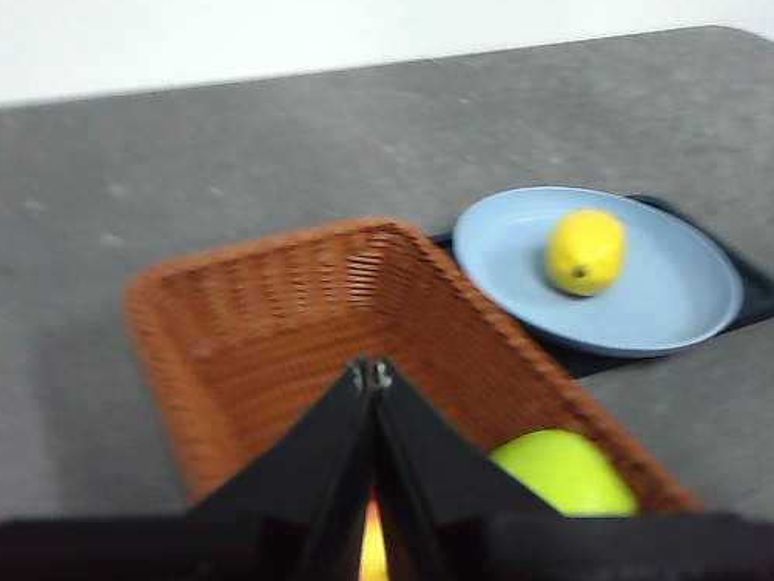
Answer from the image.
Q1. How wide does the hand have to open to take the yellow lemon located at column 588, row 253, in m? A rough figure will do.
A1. ~0.05 m

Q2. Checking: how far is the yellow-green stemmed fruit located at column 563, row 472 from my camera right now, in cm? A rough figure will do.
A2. ~30 cm

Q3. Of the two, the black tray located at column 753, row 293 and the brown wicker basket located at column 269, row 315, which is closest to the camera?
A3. The brown wicker basket

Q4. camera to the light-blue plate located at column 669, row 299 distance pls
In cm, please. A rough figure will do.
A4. ~52 cm

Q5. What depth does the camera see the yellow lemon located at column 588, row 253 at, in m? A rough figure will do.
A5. ~0.49 m

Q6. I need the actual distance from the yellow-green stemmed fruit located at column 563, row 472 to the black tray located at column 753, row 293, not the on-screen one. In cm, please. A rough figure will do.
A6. ~32 cm

